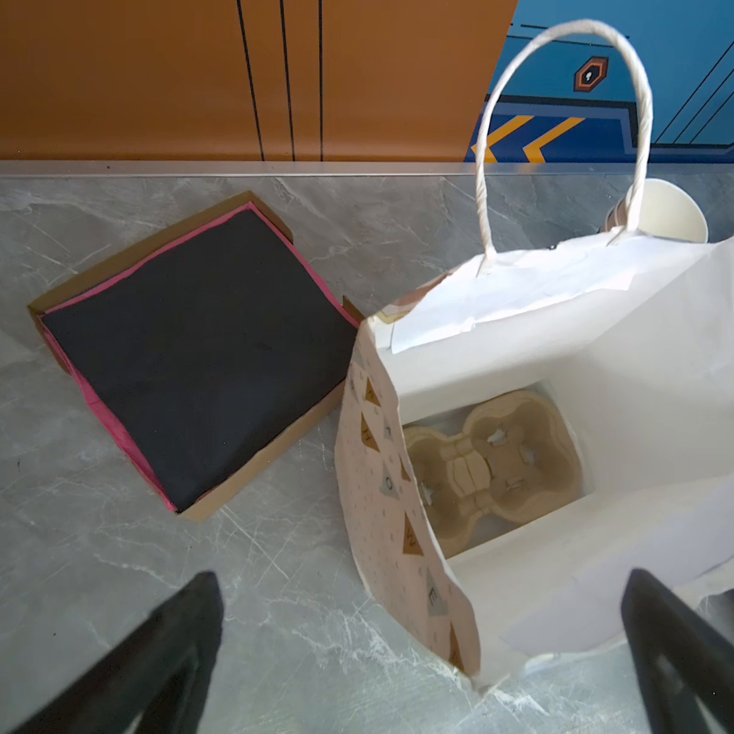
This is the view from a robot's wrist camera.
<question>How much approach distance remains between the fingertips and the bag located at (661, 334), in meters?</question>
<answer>Around 0.192 m to go.</answer>
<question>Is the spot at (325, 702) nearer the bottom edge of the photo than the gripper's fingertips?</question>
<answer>Yes.</answer>
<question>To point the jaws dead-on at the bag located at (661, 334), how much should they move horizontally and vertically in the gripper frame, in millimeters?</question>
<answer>Go 158 mm to the right and 22 mm down.</answer>
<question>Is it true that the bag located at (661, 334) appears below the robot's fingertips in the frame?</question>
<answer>No.</answer>
